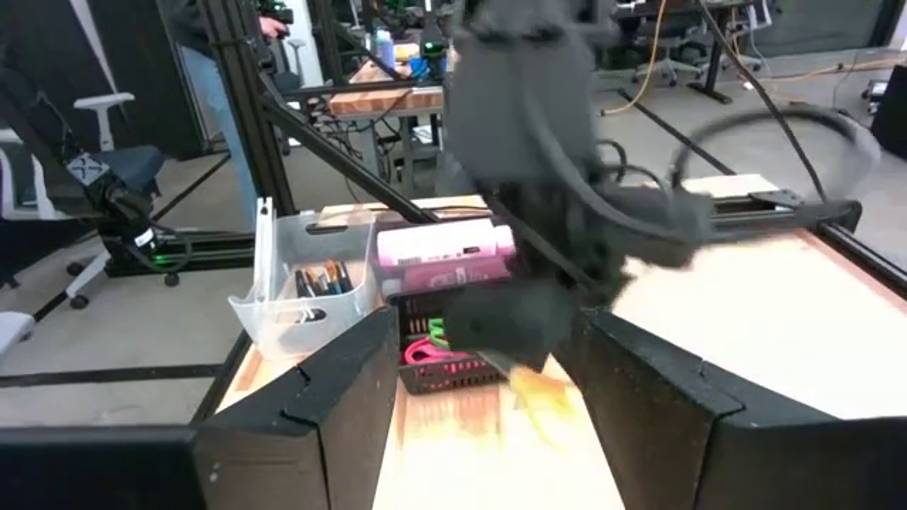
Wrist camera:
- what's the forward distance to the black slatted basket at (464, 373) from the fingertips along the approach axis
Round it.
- about 0.27 metres
